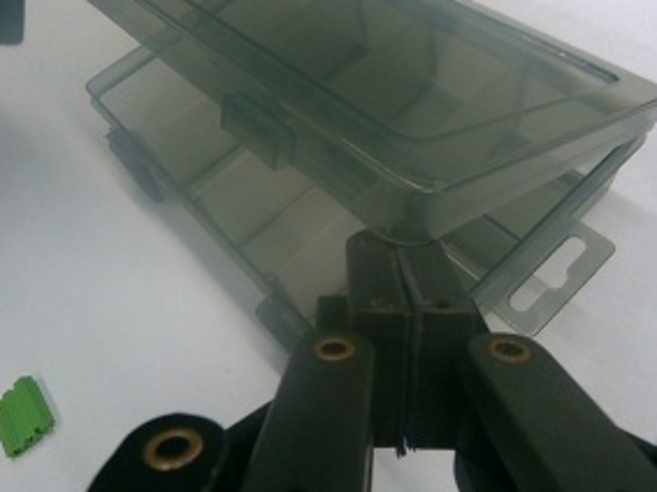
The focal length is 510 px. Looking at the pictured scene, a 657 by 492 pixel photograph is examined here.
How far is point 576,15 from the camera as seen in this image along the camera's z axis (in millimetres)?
250

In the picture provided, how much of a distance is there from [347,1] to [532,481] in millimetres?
229

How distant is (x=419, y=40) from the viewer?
21.7 cm

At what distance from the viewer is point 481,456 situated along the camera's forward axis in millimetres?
70

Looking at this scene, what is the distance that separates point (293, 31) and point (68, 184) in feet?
0.458

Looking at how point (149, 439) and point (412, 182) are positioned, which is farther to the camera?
point (412, 182)

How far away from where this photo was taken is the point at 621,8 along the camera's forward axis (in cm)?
24.7

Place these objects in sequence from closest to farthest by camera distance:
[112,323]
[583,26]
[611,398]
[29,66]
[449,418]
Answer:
1. [449,418]
2. [611,398]
3. [112,323]
4. [583,26]
5. [29,66]

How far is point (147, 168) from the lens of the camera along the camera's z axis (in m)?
0.223

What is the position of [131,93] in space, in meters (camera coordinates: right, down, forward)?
(-0.095, -0.073, 0.246)

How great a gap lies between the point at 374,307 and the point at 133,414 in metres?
0.151

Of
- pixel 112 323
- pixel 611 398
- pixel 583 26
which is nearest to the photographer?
pixel 611 398

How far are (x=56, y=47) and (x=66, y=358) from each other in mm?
222

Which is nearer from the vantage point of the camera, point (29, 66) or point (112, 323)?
point (112, 323)

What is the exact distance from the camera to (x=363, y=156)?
96 millimetres

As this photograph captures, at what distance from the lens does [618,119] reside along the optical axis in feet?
0.501

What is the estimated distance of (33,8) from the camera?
35.9 cm

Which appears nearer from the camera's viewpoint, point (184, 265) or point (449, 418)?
point (449, 418)

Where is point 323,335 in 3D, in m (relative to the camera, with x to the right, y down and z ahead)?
(-0.001, 0.014, 0.077)

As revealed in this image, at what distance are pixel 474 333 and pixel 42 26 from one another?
38.1 centimetres

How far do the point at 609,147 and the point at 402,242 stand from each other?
0.324ft

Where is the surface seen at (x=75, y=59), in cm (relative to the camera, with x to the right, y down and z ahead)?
(-15.8, -11.7, 31.9)

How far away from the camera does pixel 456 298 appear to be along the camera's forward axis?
0.080m
